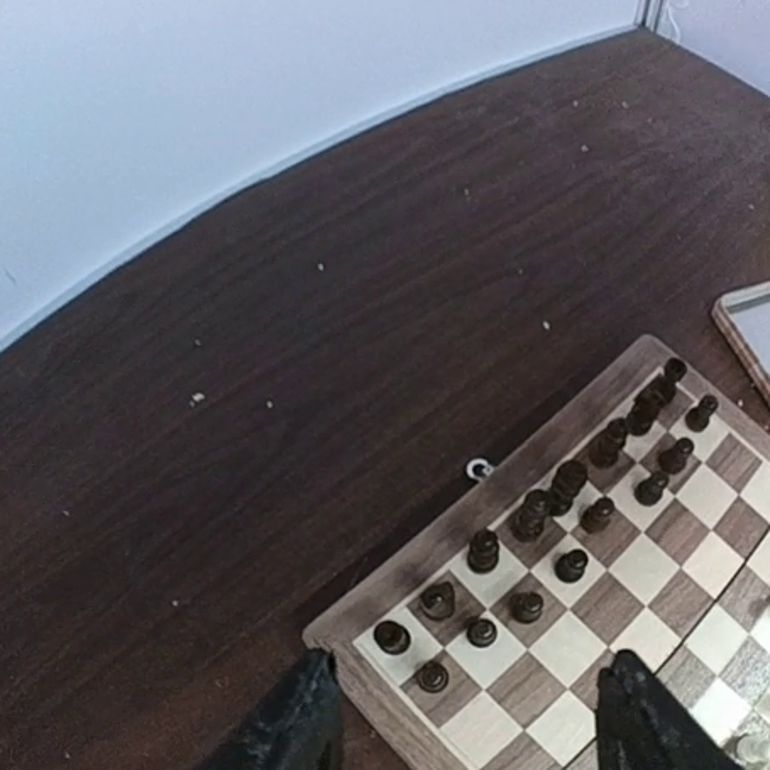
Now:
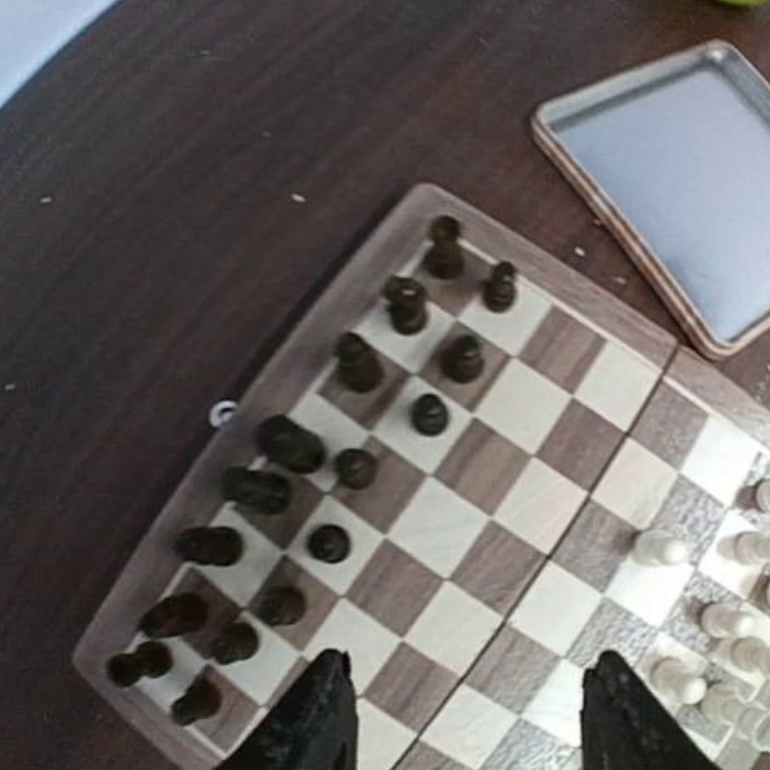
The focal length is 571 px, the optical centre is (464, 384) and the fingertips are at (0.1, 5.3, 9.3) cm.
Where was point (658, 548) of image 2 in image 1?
out of view
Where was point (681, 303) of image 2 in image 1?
out of view
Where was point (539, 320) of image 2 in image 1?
[720, 441]
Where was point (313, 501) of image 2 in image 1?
[558, 537]
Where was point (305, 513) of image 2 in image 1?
[551, 544]
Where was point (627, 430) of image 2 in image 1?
out of view
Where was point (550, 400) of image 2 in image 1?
[724, 494]
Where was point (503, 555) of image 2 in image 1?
[686, 595]
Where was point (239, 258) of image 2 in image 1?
[498, 358]
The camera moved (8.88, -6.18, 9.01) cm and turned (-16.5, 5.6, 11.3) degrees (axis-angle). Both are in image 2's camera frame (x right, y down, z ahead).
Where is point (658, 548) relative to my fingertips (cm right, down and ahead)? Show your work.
In image 1: out of view, so can't triangulate
Depth by eye ≈ 21.4 cm
Right of the camera ≈ 7.8 cm
Down from the camera ≈ 6.6 cm
Offset = (right, down, depth) − fingertips = (7.8, 6.6, 21.4) − (0.1, 5.3, 9.3) = (7.7, 1.3, 12.1) cm
Is that point where the fingertips would close? no
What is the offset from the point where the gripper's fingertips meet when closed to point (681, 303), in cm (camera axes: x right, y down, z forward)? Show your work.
In image 1: out of view, so can't triangulate
Depth by eye ≈ 26.5 cm
Right of the camera ≈ 10.7 cm
Down from the camera ≈ -4.0 cm
Offset = (right, down, depth) − fingertips = (10.7, -4.0, 26.5) − (0.1, 5.3, 9.3) = (10.6, -9.3, 17.2) cm
Is that point where the fingertips would close? no
